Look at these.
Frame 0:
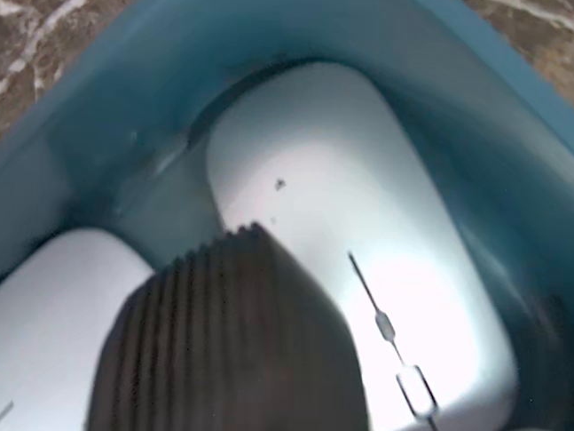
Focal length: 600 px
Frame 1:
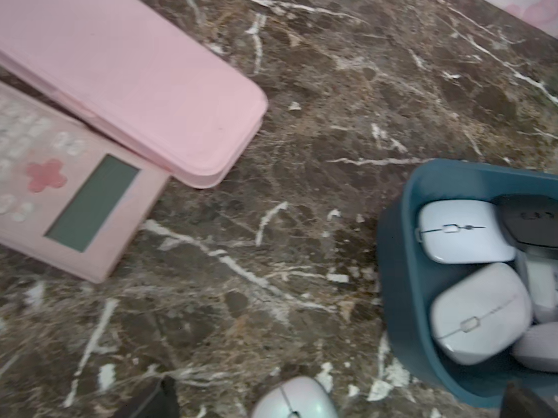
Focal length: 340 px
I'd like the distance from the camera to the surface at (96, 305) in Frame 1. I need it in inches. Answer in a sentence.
The image puts the surface at (96, 305) in Frame 1 at a depth of 8.9 inches.
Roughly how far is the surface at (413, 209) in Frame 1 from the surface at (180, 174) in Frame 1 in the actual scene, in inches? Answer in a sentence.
As the crow flies, the surface at (413, 209) in Frame 1 to the surface at (180, 174) in Frame 1 is 7.8 inches.
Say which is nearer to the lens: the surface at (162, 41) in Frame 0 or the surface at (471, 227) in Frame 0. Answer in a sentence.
Weighing the surface at (162, 41) in Frame 0 against the surface at (471, 227) in Frame 0 for camera distance, the nearer is the surface at (162, 41) in Frame 0.
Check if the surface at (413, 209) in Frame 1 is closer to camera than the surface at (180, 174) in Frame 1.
No.
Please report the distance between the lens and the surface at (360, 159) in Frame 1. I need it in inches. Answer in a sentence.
The image puts the surface at (360, 159) in Frame 1 at a depth of 12.2 inches.
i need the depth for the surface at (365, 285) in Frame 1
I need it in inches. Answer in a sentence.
The estimated depth of the surface at (365, 285) in Frame 1 from the camera is 10.6 inches.
